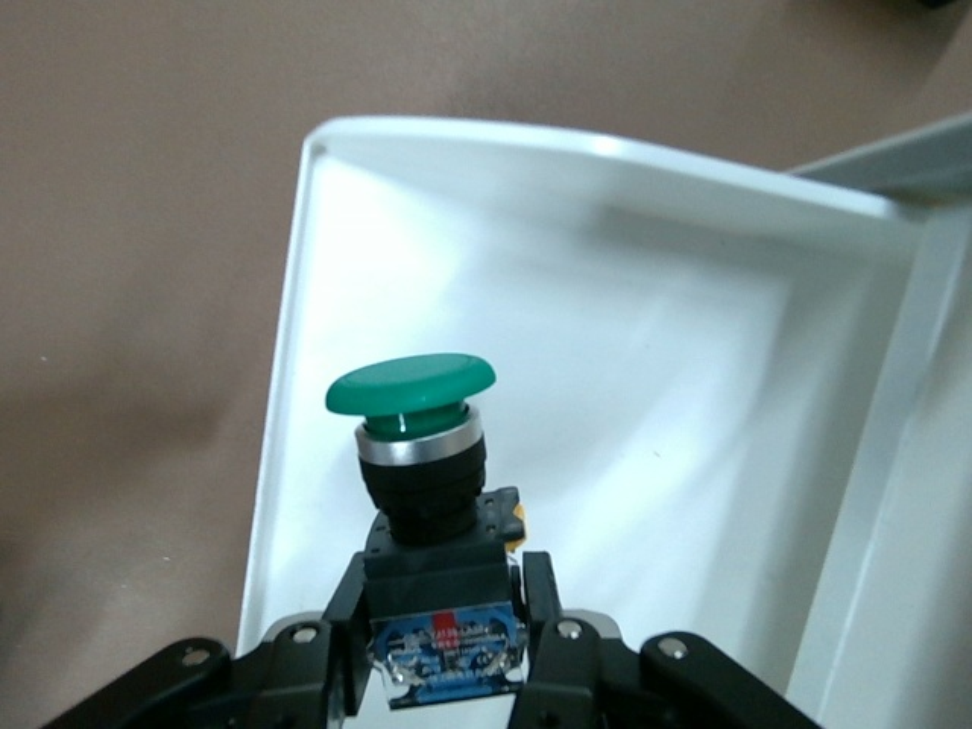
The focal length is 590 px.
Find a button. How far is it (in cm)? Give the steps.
Location: (413, 386)
Opposite edges: (337, 414), (494, 379)
Size in the image = √((494 − 337)² + (414 − 379)²) = 161 px
Physical size ≈ 3.6 cm
Distance = focal length × physical size ÷ size in the image = 590 × 3.6 ÷ 161 = 13.2 cm
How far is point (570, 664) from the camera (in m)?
0.10
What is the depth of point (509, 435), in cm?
21.8
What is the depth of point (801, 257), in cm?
21.2
